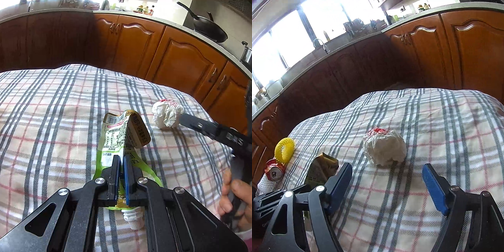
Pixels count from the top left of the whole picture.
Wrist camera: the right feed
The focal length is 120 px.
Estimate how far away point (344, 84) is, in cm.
125.7
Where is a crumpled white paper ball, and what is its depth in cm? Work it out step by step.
Pixel: (385, 144)
Endpoints: (364, 148), (406, 145)
Size in pixels = √((406 - 364)² + (148 - 145)²) = 42 px
True size ≈ 5.7 cm
Distance from the camera = focal length × true size / size in pixels = 120 × 5.7 / 42 = 16.3 cm
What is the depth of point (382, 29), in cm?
97.3
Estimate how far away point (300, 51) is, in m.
1.17
